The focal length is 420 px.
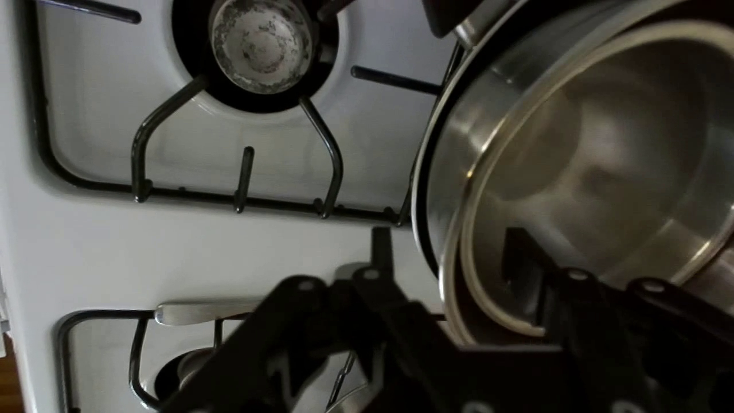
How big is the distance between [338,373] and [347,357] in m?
0.022

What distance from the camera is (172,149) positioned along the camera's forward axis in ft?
0.922

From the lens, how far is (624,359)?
83mm

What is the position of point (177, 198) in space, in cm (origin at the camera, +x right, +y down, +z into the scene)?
(-13.1, -0.7, 28.6)

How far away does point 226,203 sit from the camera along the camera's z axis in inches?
11.69

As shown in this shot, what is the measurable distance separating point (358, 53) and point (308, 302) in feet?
0.726

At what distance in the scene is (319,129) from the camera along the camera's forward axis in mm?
255

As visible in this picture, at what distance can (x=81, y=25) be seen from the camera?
0.232m

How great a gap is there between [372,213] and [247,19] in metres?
0.167

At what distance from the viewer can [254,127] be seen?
0.956ft

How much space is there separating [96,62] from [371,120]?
0.575 feet

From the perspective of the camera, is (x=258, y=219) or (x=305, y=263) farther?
(x=305, y=263)

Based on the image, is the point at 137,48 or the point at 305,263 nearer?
the point at 137,48

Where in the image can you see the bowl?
(608, 149)

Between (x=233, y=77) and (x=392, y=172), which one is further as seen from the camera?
(x=392, y=172)

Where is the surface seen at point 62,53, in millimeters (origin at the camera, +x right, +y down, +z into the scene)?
(-170, -86, 233)

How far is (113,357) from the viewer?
0.350 meters

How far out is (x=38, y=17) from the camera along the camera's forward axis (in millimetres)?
220
